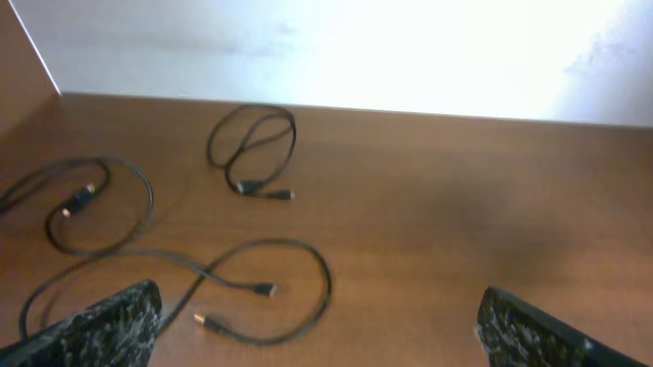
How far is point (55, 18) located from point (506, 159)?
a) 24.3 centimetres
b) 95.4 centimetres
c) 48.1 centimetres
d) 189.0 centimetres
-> b
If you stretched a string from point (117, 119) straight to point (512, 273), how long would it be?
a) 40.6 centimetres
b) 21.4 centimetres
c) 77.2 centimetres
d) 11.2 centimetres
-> c
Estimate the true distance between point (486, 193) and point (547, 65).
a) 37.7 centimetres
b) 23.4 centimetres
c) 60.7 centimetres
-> a
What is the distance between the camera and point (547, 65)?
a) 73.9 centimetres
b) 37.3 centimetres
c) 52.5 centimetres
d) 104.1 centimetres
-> a
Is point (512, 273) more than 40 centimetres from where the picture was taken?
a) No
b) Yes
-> b
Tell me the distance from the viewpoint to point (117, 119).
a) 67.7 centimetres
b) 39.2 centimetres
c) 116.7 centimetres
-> a
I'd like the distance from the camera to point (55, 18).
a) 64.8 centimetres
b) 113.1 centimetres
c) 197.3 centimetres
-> a
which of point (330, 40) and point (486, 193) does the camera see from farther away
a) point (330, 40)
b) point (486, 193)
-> a
